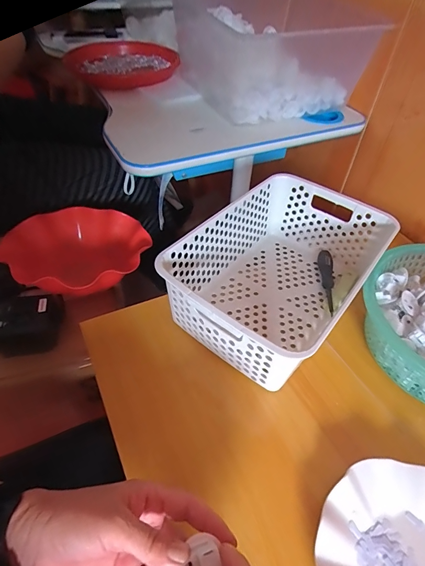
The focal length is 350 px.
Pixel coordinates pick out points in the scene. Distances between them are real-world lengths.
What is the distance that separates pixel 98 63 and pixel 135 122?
0.245 meters

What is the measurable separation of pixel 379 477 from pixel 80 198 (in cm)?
66.9

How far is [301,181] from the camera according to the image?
55.8 centimetres

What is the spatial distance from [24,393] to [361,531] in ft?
1.470

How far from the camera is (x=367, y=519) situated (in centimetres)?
33.2

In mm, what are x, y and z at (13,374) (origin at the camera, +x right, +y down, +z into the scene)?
(-280, 129, 485)

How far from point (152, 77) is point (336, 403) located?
71.5 cm

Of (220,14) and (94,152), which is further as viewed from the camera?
(94,152)

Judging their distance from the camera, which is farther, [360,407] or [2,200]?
[2,200]

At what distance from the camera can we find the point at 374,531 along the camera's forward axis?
0.328m

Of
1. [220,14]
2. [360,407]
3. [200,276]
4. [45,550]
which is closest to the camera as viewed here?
[45,550]

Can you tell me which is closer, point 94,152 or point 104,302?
point 104,302

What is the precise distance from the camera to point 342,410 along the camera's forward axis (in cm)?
41.1

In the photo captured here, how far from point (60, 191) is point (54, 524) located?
590 mm

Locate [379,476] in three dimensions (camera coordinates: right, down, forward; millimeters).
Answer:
(168, 196, 348)

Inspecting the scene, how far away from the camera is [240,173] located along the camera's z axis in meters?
0.785

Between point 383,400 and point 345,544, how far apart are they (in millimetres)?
170

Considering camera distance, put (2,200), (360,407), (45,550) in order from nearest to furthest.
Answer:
(45,550), (360,407), (2,200)

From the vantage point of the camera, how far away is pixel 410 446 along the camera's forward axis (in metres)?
0.398

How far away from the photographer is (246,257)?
58.1cm

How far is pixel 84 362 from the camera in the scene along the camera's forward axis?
19.66 inches

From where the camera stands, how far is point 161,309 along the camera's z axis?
0.484 m

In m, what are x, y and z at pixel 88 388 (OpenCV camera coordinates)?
(-0.194, 0.165, 0.538)
